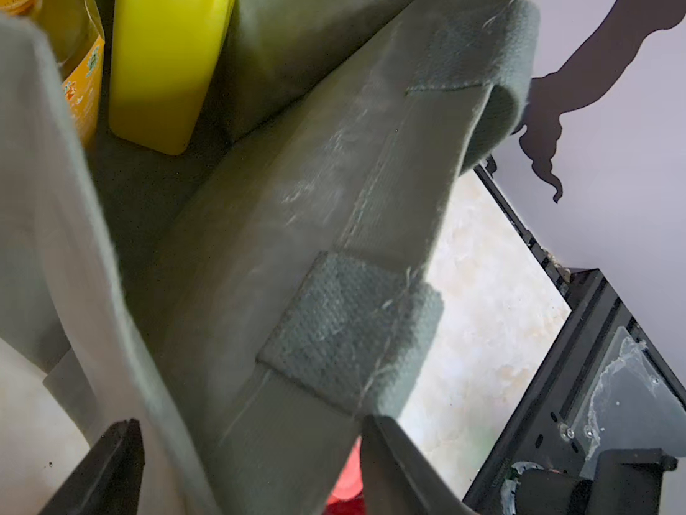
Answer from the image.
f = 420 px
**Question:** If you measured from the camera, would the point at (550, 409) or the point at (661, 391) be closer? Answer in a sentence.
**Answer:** Weighing the point at (550, 409) against the point at (661, 391) for camera distance, the nearer is the point at (550, 409).

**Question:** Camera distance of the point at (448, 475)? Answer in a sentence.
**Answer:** Looking through the camera, the point at (448, 475) is about 45.3 cm away.

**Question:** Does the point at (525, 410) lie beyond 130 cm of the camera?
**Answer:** no

